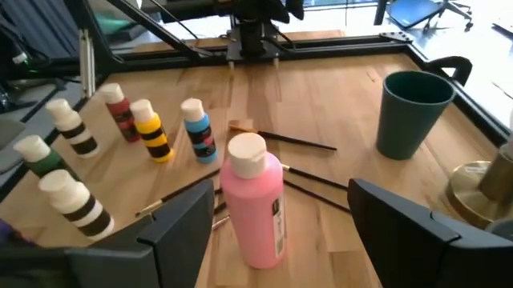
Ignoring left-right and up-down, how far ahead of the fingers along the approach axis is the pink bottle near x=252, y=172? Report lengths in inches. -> 2.8 inches
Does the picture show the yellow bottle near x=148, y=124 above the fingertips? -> yes
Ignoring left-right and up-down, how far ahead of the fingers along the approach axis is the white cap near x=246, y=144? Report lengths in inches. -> 3.0 inches
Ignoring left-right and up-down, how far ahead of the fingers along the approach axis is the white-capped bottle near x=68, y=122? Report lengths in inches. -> 10.5 inches
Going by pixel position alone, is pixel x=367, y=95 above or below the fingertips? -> above
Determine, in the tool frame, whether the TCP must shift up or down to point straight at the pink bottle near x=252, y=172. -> down
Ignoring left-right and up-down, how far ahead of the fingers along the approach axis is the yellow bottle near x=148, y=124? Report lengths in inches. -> 9.8 inches
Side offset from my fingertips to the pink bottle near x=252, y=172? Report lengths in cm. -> left 1.8 centimeters
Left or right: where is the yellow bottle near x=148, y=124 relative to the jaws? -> left
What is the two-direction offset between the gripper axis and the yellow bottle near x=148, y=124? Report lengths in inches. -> left 6.6 inches, then down 1.8 inches
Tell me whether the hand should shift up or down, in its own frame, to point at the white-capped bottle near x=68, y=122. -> down
